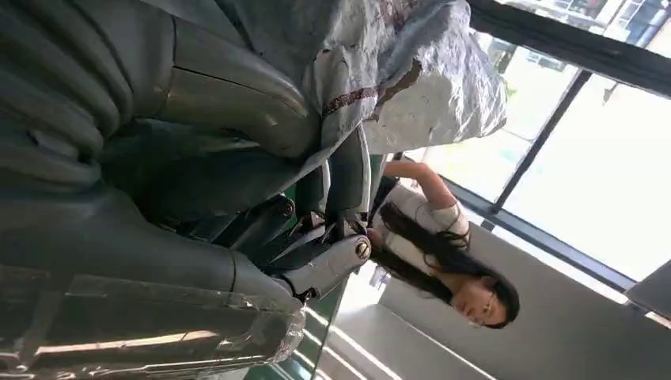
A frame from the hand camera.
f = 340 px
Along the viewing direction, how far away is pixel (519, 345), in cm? around 220.0 centimeters
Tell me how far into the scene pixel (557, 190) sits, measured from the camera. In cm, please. around 247.7 centimeters
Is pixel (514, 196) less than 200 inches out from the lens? yep
